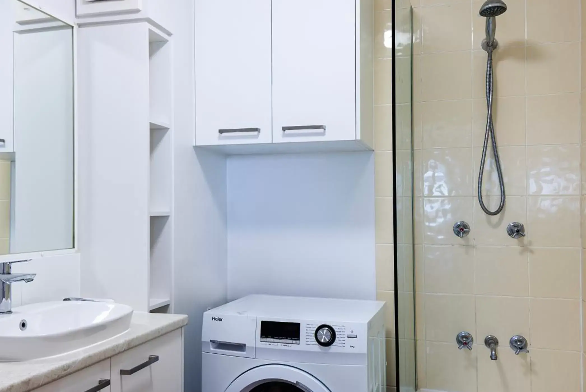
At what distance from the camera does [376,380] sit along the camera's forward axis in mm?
2185

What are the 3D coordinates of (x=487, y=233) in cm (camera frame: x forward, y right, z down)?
(250, 87, 17)

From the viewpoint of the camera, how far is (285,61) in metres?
2.33

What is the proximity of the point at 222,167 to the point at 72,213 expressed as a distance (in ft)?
2.81

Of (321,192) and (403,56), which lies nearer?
(403,56)

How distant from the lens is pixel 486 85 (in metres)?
2.46

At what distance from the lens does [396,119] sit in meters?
1.57

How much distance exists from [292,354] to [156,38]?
134 centimetres

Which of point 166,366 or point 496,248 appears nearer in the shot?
point 166,366

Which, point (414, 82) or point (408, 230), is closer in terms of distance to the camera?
point (408, 230)

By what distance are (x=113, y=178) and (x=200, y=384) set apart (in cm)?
100

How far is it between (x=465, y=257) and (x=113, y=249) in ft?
5.05

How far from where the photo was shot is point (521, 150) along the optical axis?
96.7 inches

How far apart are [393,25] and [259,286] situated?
1576 mm

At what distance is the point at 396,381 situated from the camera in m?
1.65

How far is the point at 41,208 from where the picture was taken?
196cm

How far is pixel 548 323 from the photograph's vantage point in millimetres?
2405

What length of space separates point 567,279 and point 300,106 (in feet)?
4.44

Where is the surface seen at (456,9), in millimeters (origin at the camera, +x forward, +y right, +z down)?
(2555, 748, -858)

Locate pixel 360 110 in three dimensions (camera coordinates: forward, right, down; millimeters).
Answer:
(2274, 275, -350)

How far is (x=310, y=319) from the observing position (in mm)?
2071
